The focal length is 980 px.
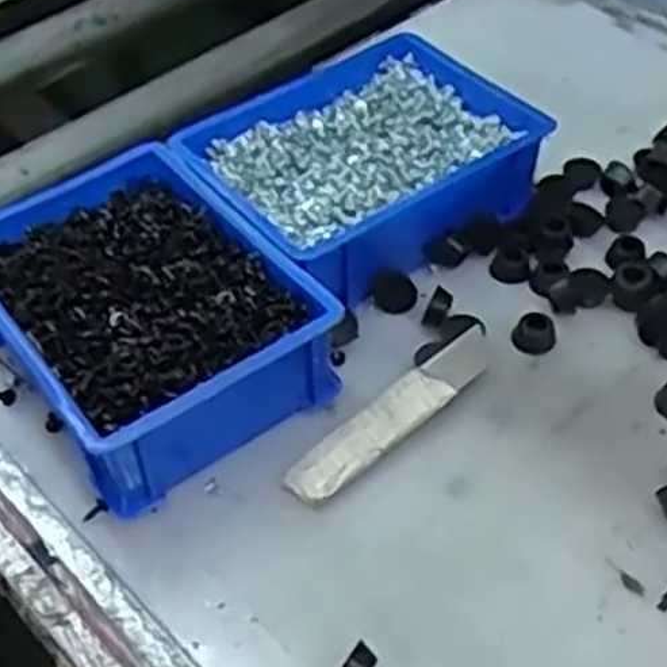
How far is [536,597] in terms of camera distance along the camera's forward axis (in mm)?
453

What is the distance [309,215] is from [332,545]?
7.87 inches

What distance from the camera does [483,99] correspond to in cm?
64.0

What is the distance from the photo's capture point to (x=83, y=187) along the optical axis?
1.912 ft

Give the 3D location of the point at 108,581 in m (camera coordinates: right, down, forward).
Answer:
(-0.107, 0.118, 0.465)

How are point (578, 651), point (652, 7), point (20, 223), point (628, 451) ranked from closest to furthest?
point (578, 651) < point (628, 451) < point (20, 223) < point (652, 7)

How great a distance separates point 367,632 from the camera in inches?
17.61

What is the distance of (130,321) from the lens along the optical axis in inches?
20.37

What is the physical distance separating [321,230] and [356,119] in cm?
12.2

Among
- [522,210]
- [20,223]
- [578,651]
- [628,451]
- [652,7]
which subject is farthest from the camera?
[652,7]

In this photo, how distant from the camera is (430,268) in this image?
60.8cm

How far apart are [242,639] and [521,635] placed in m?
0.127

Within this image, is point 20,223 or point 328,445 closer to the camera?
point 328,445

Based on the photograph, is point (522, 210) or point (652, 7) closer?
point (522, 210)

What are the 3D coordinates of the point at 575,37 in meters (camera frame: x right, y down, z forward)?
(0.192, -0.235, 0.794)

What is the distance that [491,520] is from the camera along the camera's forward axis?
48.1 cm

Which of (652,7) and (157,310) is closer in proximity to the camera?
(157,310)

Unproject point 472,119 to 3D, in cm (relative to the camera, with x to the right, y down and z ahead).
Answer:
(8.9, -13.7, 63.7)

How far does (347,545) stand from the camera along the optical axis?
479mm

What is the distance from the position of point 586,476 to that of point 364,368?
13.4cm

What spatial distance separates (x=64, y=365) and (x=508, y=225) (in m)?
0.288

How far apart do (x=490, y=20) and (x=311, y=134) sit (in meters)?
0.256

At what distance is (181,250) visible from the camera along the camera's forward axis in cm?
55.4
